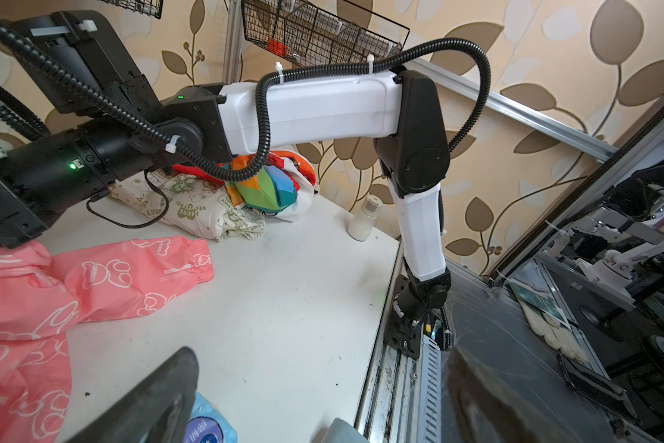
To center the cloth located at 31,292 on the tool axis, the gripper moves 33.0 cm left and 11.0 cm down.
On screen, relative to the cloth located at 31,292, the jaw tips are lower.
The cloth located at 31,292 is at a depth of 28.3 cm.
